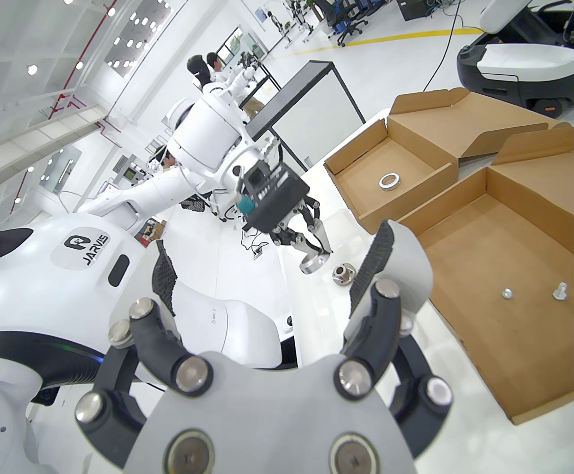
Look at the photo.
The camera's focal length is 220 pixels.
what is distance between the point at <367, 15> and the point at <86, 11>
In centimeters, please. 538.1 centimeters
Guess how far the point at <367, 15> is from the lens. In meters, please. 3.685 meters
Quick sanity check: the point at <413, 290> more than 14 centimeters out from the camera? nope
